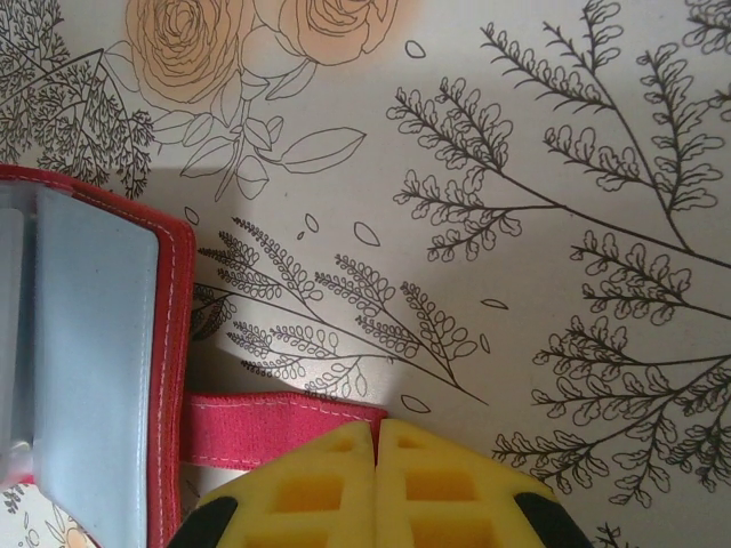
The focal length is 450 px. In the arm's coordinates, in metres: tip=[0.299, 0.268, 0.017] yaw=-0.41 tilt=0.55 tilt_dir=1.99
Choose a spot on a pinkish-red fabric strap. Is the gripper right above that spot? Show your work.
Pinkish-red fabric strap: at (274, 427)
Where the gripper would land: (382, 435)
Offset right in the image ~ -0.027 m
Offset up in the image ~ -0.002 m
Image right, in the arm's axes = (cos(yaw), sin(yaw)) = (cos(-0.41), sin(-0.41)) = (0.917, -0.399)
Image up, in the arm's axes = (-sin(yaw), cos(yaw)) = (0.399, 0.917)
Move = offset right * image right + offset up * image up = -0.027 * (0.917, -0.399) + (-0.002) * (0.399, 0.917) = (-0.026, 0.009) m
Goal = tip + move = (0.299, 0.268) + (-0.026, 0.009) = (0.273, 0.277) m
Distance to move = sqrt((-0.026)**2 + 0.009**2) = 0.028 m
Lined up (within 0.02 m)? 0.028 >= 0.02, so no
